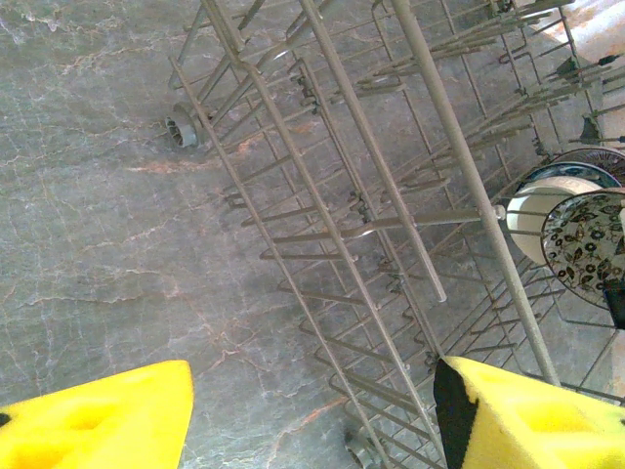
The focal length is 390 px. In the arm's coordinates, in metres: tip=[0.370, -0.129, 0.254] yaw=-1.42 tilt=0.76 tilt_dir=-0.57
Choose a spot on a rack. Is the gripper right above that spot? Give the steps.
Rack: pixel (319, 170)
Where the gripper would land: (153, 307)
Offset right in the image ≈ 0.151 m
Offset up in the image ≈ 0.126 m
Image right, in the arm's axes = (cos(yaw), sin(yaw)) = (cos(-1.42), sin(-1.42)) = (0.150, -0.989)
Image up, in the arm's axes = (-sin(yaw), cos(yaw)) = (0.989, 0.150)
Move = offset right × image right + offset up × image up = 0.151 × (0.150, -0.989) + 0.126 × (0.989, 0.150) = (0.147, -0.130) m
New position = tip + move = (0.370, -0.129) + (0.147, -0.130) = (0.517, -0.259) m
Length of the move = √(0.147² + (-0.130)²) = 0.196 m
Lined up (within 0.02 m)? 0.196 ≥ 0.02, so no
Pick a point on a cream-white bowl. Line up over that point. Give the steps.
Cream-white bowl: pixel (543, 194)
Where the gripper would land: (153, 307)
Offset right in the image ≈ 0.383 m
Offset up in the image ≈ 0.107 m
Image right, in the arm's axes = (cos(yaw), sin(yaw)) = (cos(-1.42), sin(-1.42)) = (0.150, -0.989)
Image up, in the arm's axes = (-sin(yaw), cos(yaw)) = (0.989, 0.150)
Move = offset right × image right + offset up × image up = 0.383 × (0.150, -0.989) + 0.107 × (0.989, 0.150) = (0.163, -0.363) m
New position = tip + move = (0.370, -0.129) + (0.163, -0.363) = (0.533, -0.492) m
Length of the move = √(0.163² + (-0.363)²) = 0.398 m
Lined up to begin with (within 0.02 m)? 0.398 ≥ 0.02, so no
